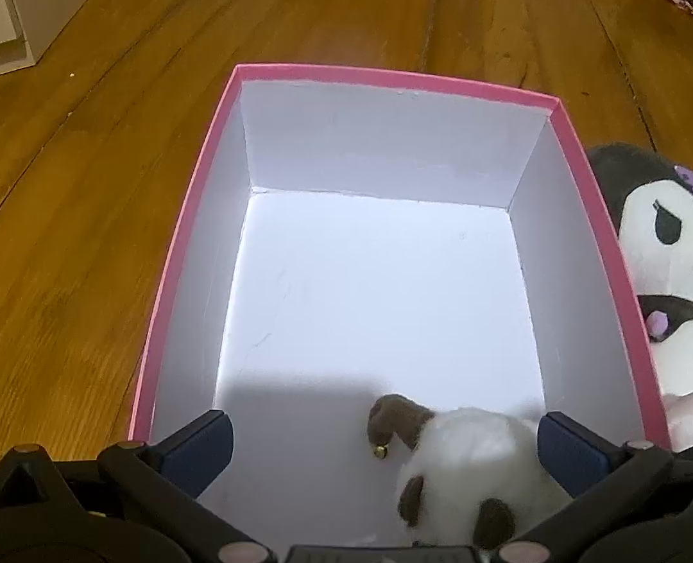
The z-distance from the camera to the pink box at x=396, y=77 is 259 millimeters.
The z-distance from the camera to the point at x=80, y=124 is 388 millimeters.
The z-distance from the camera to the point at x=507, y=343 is 287 millimeters.
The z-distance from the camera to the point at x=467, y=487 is 139 millimeters.
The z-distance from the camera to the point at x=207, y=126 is 387 millimeters.
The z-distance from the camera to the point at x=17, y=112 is 403 millimeters.
